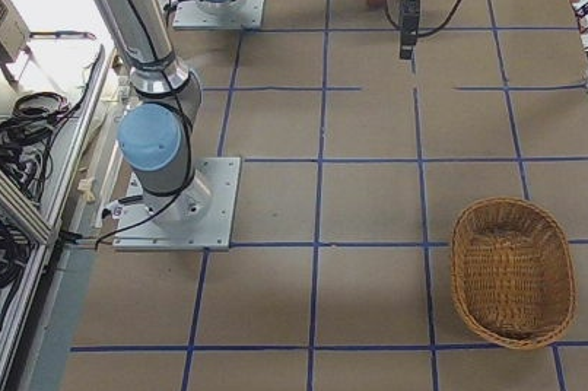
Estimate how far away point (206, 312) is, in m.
1.105
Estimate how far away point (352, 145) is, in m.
1.325
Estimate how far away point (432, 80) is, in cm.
144.3
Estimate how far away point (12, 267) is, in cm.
187.7
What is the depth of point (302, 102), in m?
1.399
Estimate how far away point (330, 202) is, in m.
1.240
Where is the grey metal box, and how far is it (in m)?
(0, 34), 2.195 m
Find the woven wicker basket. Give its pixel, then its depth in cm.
(512, 258), 114.1 cm
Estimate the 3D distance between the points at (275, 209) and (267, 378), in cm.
40.2
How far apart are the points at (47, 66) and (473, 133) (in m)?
2.114
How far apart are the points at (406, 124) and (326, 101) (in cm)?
22.4
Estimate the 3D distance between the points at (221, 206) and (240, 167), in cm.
12.5
